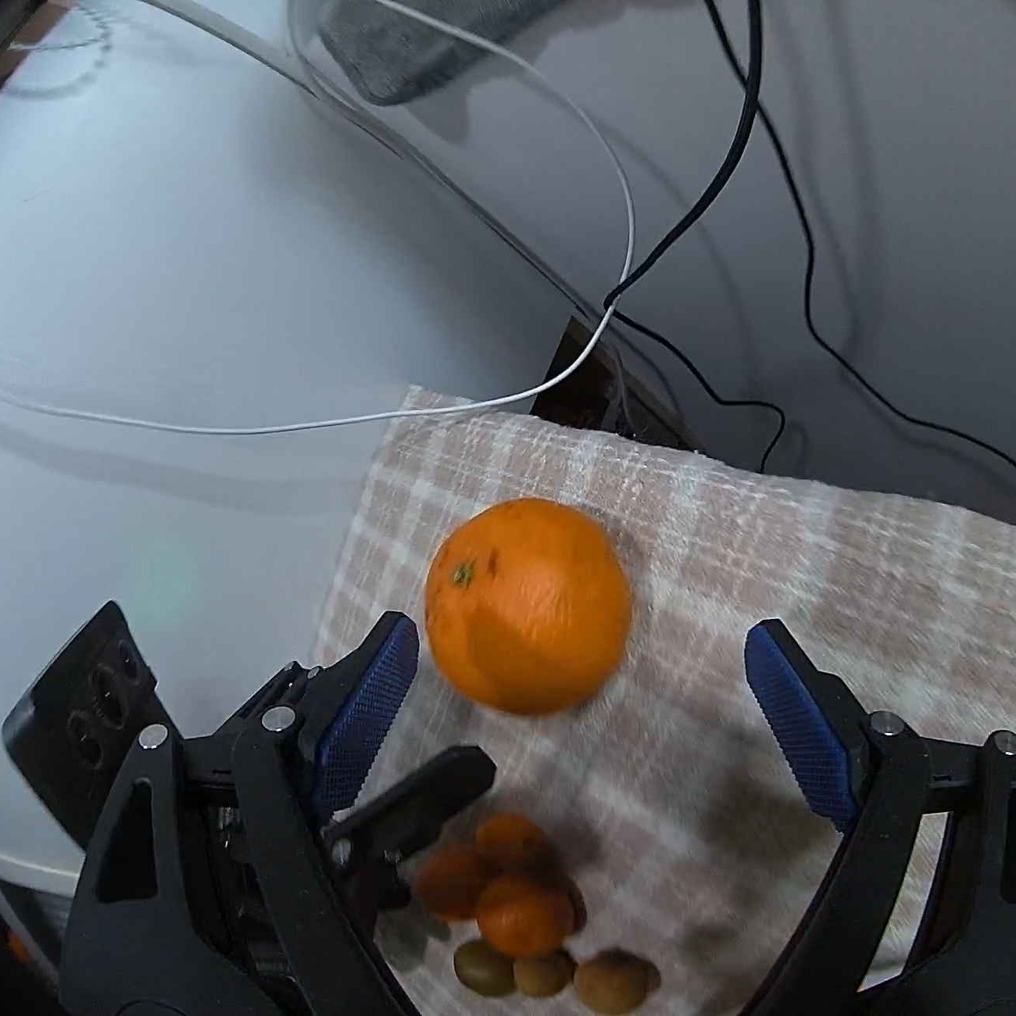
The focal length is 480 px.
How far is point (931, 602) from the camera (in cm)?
10.7
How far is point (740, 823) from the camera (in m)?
0.12
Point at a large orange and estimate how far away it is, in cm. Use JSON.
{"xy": [527, 591], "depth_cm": 13.0}
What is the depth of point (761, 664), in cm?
10.4
